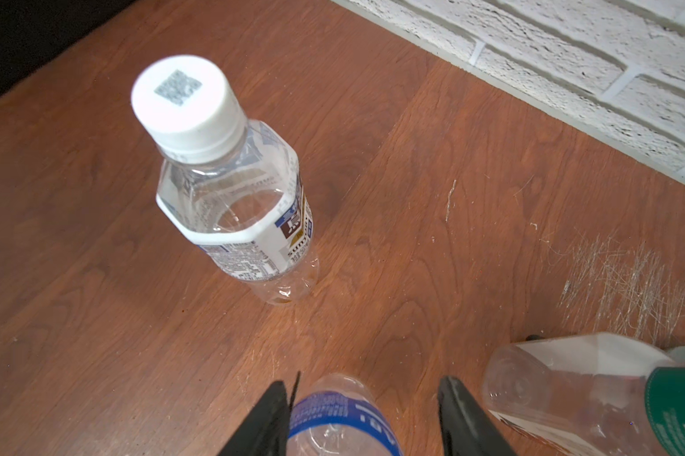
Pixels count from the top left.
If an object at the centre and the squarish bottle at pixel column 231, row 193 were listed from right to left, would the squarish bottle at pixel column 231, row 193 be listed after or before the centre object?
after
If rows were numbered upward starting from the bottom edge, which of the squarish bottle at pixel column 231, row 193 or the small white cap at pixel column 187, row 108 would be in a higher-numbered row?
the small white cap
